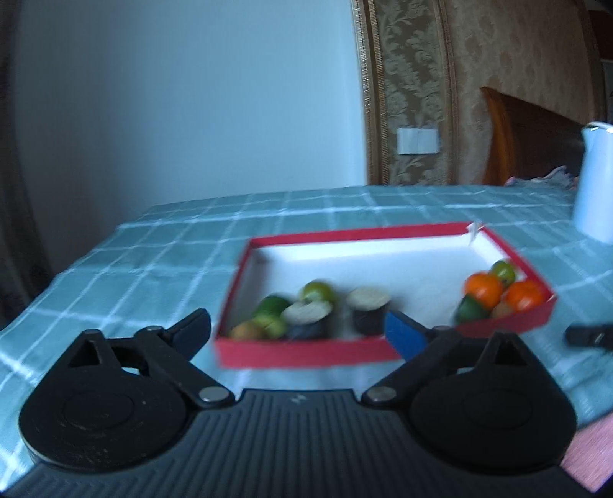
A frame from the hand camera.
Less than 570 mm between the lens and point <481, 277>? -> Yep.
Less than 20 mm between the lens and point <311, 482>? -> Nope.
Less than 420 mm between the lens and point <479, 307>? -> Yep.
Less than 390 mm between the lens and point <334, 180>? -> Nope.
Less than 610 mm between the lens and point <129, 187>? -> Nope.
